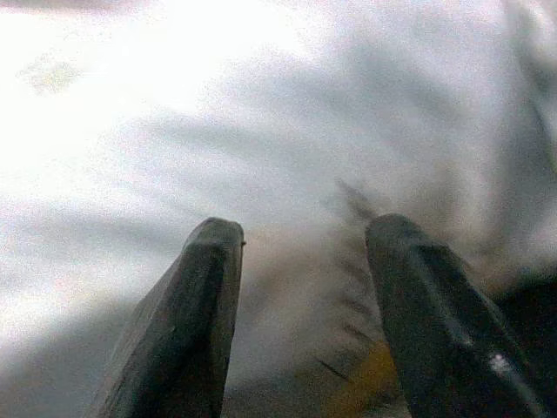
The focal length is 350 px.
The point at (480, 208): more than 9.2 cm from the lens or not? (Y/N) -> Y.
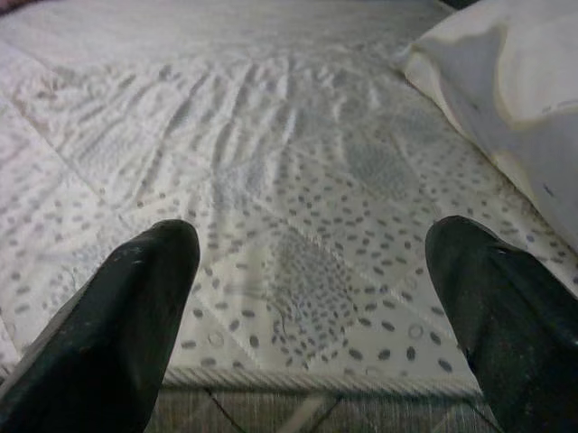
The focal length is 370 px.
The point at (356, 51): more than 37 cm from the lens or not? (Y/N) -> Y.
